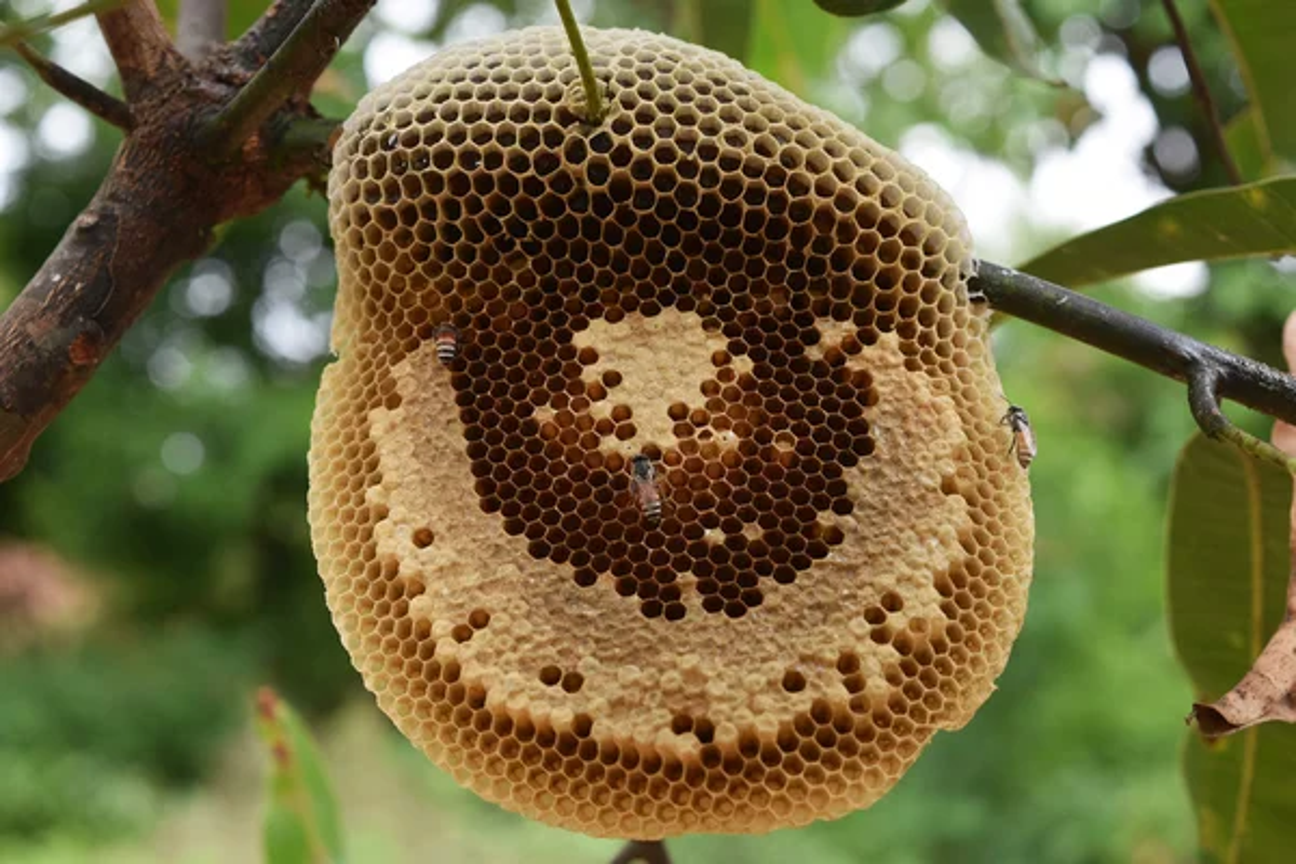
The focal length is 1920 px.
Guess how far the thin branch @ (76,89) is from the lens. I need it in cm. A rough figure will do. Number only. 28
